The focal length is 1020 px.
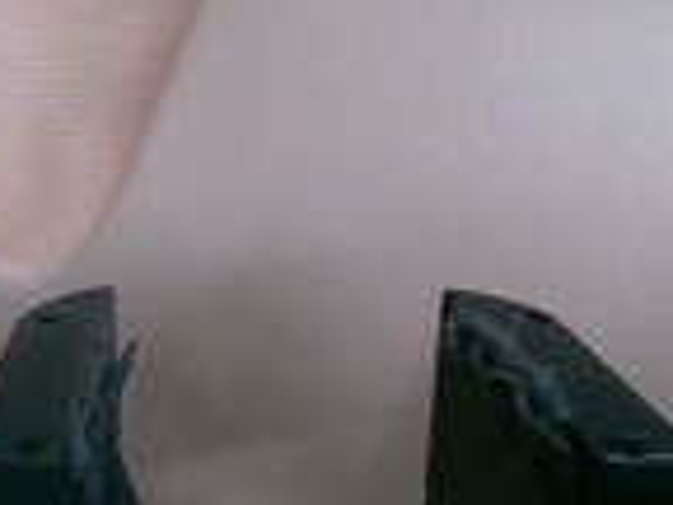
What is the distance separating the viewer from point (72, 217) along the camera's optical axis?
0.495ft

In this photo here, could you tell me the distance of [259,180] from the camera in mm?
130

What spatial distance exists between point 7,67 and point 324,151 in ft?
0.190

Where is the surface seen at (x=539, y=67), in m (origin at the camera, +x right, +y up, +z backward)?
(0.025, 0.023, -0.139)

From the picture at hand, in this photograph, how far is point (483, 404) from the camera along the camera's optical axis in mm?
95

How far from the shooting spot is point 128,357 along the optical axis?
12.9 centimetres

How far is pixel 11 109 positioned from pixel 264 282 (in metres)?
0.055

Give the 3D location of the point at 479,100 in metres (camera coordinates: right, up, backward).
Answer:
(0.017, 0.019, -0.136)

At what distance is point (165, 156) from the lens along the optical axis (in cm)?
13.0

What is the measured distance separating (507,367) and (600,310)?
4.4 cm

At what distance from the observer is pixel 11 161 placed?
151 millimetres

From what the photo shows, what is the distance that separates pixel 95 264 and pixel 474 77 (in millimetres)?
54

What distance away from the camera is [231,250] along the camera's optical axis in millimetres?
129

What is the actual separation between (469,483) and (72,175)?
0.277 ft

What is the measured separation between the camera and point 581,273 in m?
0.134

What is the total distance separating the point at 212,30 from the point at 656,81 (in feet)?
0.189

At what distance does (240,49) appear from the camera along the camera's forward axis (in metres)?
0.134

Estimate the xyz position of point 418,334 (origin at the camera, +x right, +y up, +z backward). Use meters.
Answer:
(0.010, -0.011, -0.132)
